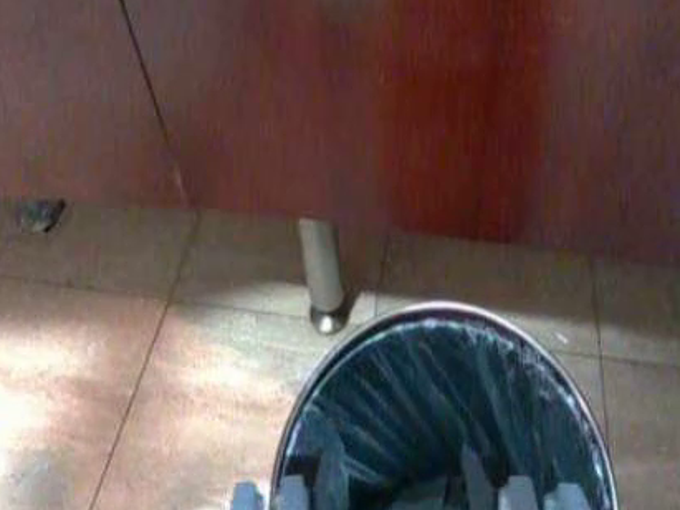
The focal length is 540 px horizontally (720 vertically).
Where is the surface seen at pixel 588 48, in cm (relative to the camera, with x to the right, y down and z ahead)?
(18.9, -11.7, 40.5)

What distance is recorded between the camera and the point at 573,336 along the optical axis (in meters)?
0.70

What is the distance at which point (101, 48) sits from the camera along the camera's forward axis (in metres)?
0.51

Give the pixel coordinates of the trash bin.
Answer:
(440, 389)

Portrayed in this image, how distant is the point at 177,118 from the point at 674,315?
65.1 centimetres

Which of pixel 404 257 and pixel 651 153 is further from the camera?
pixel 404 257

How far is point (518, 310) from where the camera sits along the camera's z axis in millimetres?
732

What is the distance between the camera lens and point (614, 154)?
1.465 feet

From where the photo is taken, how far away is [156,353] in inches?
31.53

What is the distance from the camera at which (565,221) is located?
49.7 centimetres

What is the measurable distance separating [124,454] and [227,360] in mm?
163

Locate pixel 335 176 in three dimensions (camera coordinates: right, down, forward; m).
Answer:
(-0.004, -0.057, 0.531)

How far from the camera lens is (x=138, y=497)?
2.265ft

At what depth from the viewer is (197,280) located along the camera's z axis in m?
0.86

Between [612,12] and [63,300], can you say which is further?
[63,300]

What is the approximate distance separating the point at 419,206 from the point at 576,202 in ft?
0.48

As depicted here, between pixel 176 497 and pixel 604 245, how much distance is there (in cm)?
55.2
